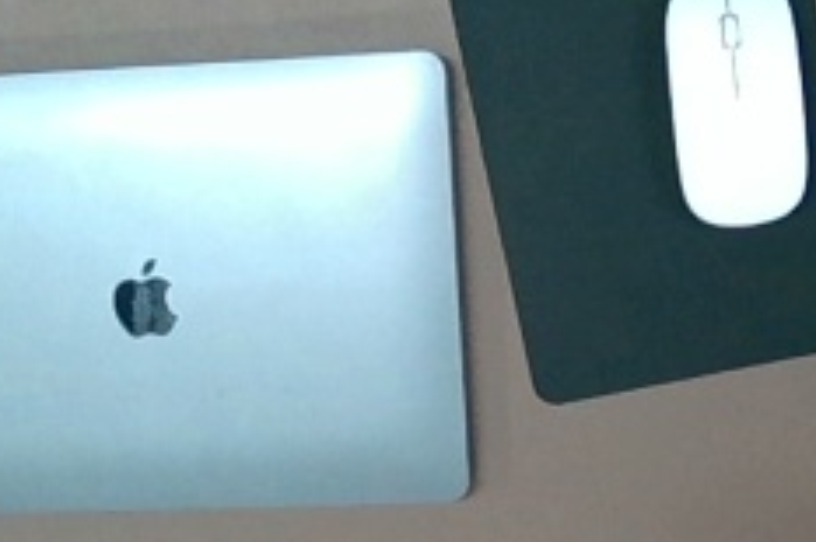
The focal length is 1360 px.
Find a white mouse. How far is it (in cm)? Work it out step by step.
Pixel: (730, 33)
Edge pixels: (674, 105), (799, 91)
Size in pixels = √((799 − 674)² + (105 − 91)²) = 126 px
Physical size ≈ 5.6 cm
Depth = focal length × physical size ÷ size in pixels = 1360 × 5.6 ÷ 126 = 60.4 cm
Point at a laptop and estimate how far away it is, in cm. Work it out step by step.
Pixel: (138, 288)
Edge pixels: (131, 67), (155, 507)
Size in pixels = √((155 − 131)² + (507 − 67)²) = 441 px
Physical size ≈ 21.2 cm
Depth = focal length × physical size ÷ size in pixels = 1360 × 21.2 ÷ 441 = 65.4 cm
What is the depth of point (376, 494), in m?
0.65
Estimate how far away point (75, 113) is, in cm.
63.8
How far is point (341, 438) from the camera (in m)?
0.65
